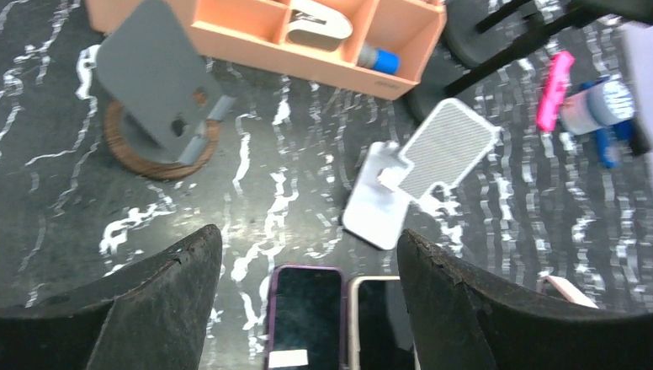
Q: what depth is the point at (591, 45) at
No need to be exact. Say it as you would aloud.
A: seventy centimetres
Q: Give the depth of the point at (6, 30) relative to the camera. No need to be exact. Say it as you would aloud.
A: twenty-eight centimetres
Q: In this photo, does the point at (291, 174) lie less than 20 centimetres from the point the shot was taken from? Return a boolean.
A: false
